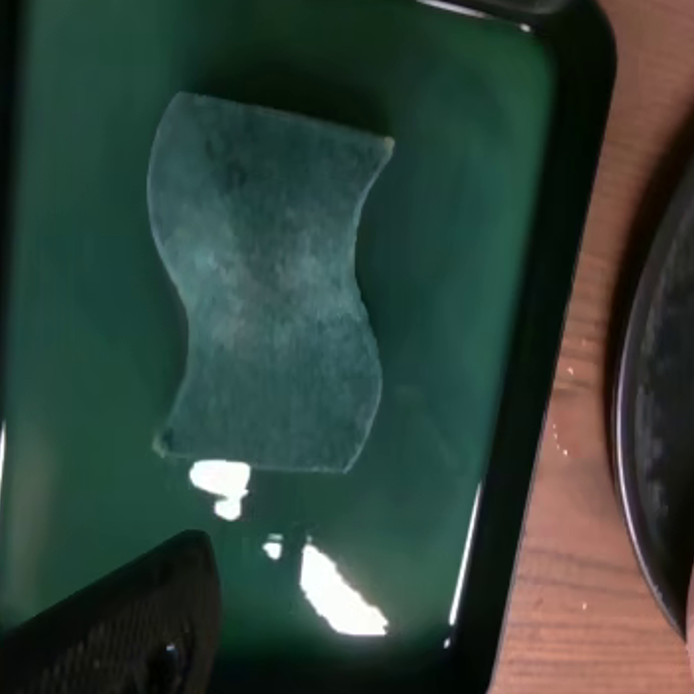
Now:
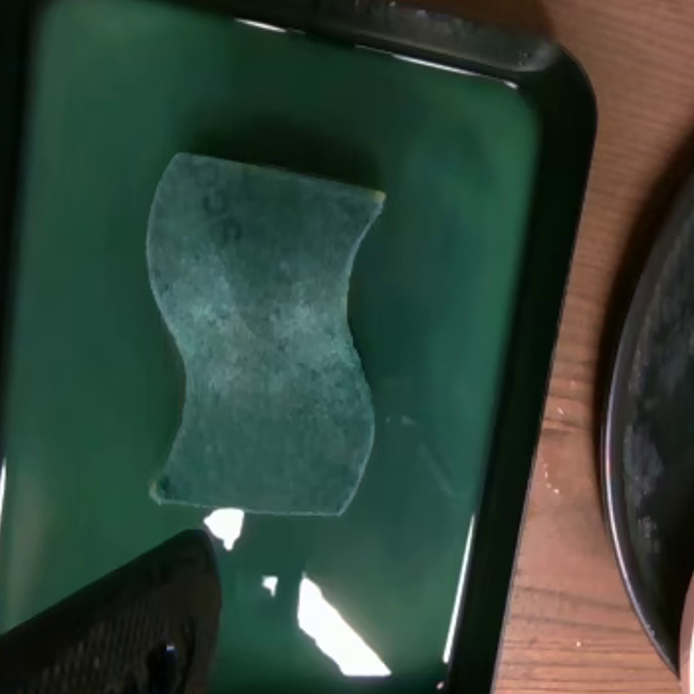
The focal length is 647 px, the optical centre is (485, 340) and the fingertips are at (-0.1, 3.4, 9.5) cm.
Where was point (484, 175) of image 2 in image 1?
[497, 124]
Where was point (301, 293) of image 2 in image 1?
[307, 242]
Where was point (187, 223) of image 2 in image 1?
[189, 166]
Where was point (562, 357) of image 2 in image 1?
[574, 316]
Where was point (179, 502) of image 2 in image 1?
[183, 455]
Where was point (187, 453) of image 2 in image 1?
[191, 405]
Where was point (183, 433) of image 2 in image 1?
[186, 385]
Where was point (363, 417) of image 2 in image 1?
[371, 372]
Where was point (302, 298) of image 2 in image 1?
[308, 247]
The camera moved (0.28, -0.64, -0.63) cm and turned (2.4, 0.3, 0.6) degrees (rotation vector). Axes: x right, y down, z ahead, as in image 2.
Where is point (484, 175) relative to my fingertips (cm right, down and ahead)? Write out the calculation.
Same point in image 1: (497, 124)
Lens distortion: small
Without the rotation = (497, 124) rotated by (-2.4, -0.3, -0.6) degrees = (491, 154)
Shift in y = 154 - 175 = -21 px
Pixels from centre = 154 - 340 = -186 px
Depth = (focal length * move down - pixels from centre * move ahead) / shift = (647 * (-0.64) - (-186) * (-0.63)) / (-21) = (-414.08 - 117.18) / (-21) = -531.26 / (-21) = 25.3 cm
Right of the camera = (x - centre x) * depth / focal length = (484 - 485) * 25.3 / 647 = 0.0 cm
Down from the camera = (y - centre y) * depth / focal length = (175 - 340) * 25.3 / 647 = -6.5 cm
Offset = (right, down, depth) - fingertips = (0.0, -6.5, 25.3) - (-0.1, 3.4, 9.5) = (0.1, -9.9, 15.8) cm
Between the fingers? no
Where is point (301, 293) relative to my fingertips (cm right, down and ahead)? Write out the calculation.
Same point in image 1: (307, 242)
Lens distortion: small
Without the rotation = (307, 242) rotated by (-2.4, -0.3, -0.6) degrees = (303, 271)
Shift in y = 271 - 293 = -22 px
Pixels from centre = 271 - 340 = -69 px
Depth = (focal length * move down - pixels from centre * move ahead) / shift = (647 * (-0.64) - (-69) * (-0.63)) / (-22) = (-414.08 - 43.47) / (-22) = -457.55 / (-22) = 20.8 cm
Right of the camera = (x - centre x) * depth / focal length = (301 - 485) * 20.8 / 647 = -5.9 cm
Down from the camera = (y - centre y) * depth / focal length = (293 - 340) * 20.8 / 647 = -1.5 cm
Offset = (right, down, depth) - fingertips = (-5.9, -1.5, 20.8) - (-0.1, 3.4, 9.5) = (-5.8, -4.9, 11.3) cm
Between the fingers? no
